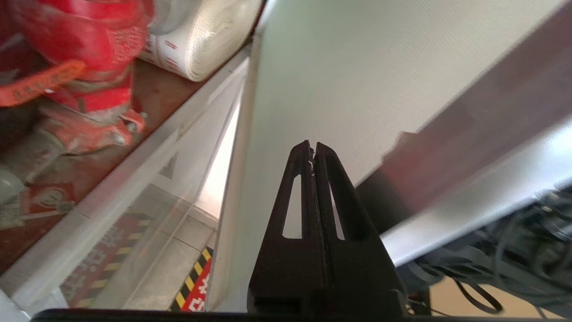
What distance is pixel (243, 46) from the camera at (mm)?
Relative to the camera, pixel (243, 46) sits at a depth of 657mm.
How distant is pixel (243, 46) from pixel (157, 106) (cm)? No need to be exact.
The 3D distance between pixel (157, 106) and pixel (243, 46) comes to 29cm.
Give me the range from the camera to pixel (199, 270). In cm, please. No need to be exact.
From the lens, pixel (199, 270) is about 146cm away.
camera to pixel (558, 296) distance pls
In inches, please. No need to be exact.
The camera is separated from pixel (558, 296) by 17in.
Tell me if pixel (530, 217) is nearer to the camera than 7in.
no
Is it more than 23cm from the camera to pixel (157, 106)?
yes
